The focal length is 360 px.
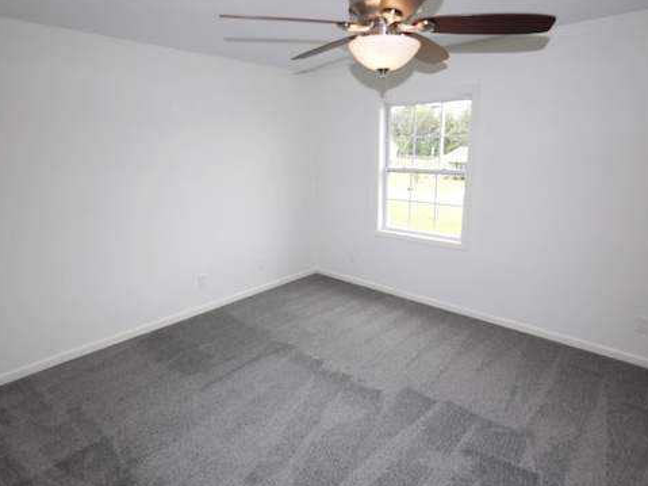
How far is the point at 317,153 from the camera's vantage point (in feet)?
14.4

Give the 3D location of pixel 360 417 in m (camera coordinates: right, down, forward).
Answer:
(0.23, 1.05, 2.12)

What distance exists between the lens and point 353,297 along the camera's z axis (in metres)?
3.92

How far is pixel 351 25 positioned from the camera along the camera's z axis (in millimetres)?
1501

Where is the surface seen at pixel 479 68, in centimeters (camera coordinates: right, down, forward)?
(127, -141, 292)

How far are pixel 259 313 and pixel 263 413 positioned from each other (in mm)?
1476

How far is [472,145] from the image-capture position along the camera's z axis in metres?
3.05

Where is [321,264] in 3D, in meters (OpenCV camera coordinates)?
(-0.02, 0.29, 4.68)

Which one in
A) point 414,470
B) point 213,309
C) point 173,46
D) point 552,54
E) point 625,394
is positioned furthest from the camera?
point 213,309

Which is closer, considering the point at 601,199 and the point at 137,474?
the point at 137,474

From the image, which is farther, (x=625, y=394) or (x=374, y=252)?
(x=374, y=252)

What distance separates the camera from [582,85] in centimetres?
245

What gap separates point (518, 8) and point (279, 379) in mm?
2800

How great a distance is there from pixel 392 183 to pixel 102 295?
2836mm

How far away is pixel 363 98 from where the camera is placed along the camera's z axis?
3.77m

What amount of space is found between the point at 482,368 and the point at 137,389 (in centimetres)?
240

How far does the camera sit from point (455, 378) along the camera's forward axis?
244cm

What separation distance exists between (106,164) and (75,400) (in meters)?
1.68

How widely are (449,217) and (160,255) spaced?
8.82 feet

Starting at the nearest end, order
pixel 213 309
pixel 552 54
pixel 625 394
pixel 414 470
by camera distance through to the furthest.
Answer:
pixel 414 470 → pixel 625 394 → pixel 552 54 → pixel 213 309

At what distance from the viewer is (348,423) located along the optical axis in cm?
209

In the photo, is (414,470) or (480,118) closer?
(414,470)

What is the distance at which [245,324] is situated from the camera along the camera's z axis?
341 centimetres
